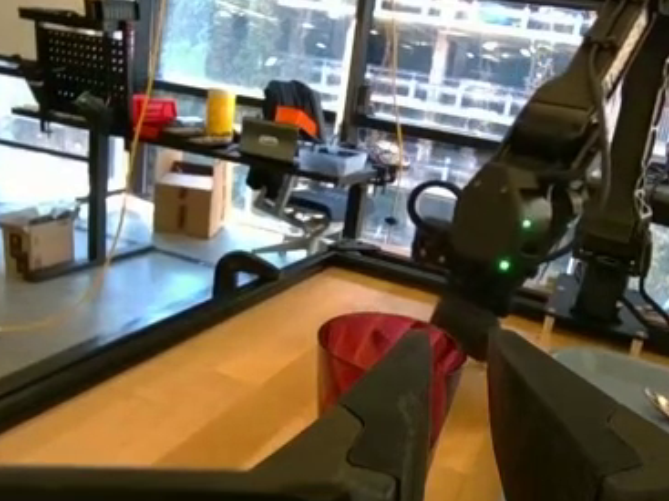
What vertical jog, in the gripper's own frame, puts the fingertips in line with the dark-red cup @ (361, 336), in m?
down: 0.129
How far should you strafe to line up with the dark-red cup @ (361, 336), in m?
left: 0.037
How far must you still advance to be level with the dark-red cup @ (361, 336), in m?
0.255
